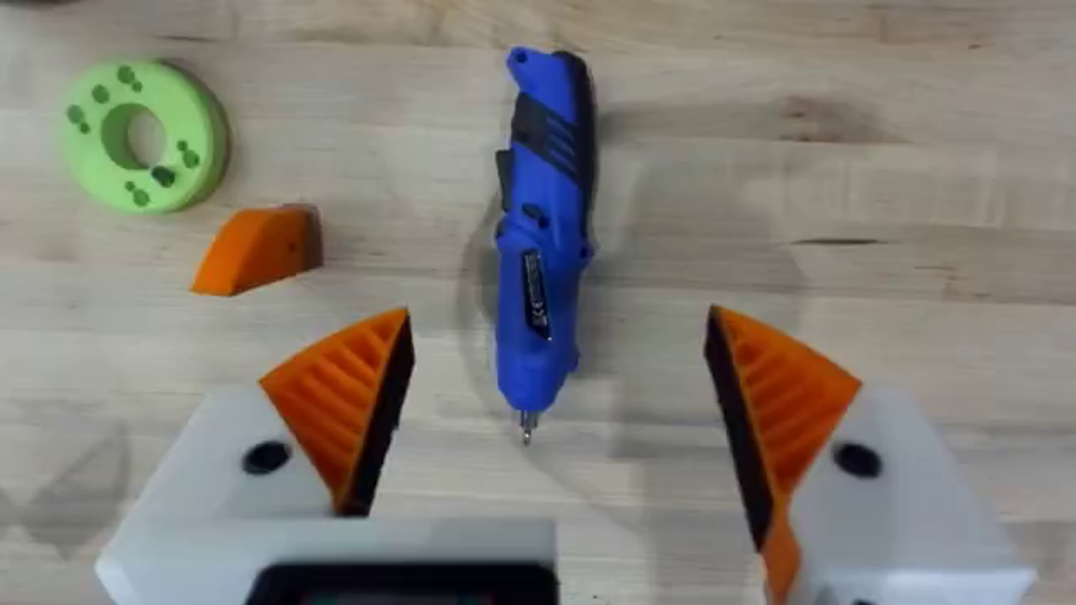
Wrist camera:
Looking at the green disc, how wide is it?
about 9.0 centimetres
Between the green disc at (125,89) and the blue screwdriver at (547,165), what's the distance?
about 24.3 centimetres
